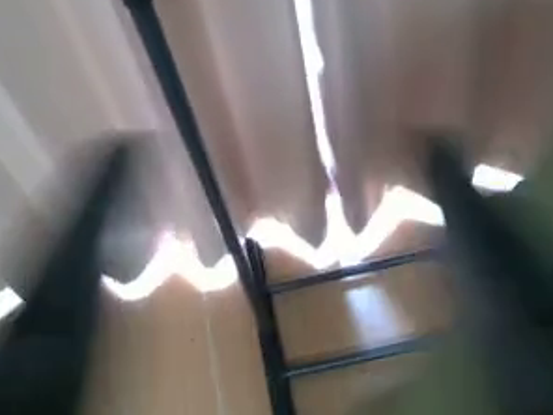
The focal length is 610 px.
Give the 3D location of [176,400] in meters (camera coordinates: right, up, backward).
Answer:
(-0.179, -0.338, -1.085)

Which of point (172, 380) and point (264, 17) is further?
point (172, 380)

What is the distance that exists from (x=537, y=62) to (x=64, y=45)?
68.3 cm

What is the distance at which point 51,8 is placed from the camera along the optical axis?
72.6 centimetres

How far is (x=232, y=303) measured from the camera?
1164mm

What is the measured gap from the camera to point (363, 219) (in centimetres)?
116.7

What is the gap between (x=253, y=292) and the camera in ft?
3.181

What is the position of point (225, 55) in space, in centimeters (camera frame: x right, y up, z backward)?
(-7.3, 21.2, -83.8)

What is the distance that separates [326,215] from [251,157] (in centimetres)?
19.0

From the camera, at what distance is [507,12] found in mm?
843

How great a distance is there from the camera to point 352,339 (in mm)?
1097

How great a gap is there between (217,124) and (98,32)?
256 millimetres

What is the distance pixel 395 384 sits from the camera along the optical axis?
3.465 ft

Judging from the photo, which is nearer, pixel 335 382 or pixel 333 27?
pixel 333 27

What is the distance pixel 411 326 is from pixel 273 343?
24.1 cm

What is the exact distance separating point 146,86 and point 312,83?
0.754 feet

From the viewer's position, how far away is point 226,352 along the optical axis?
1.118 m

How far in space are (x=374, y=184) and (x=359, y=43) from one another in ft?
1.131

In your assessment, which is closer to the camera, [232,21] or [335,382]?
[232,21]

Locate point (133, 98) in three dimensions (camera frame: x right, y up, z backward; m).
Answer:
(-0.206, 0.157, -0.857)

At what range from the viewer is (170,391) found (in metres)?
1.096
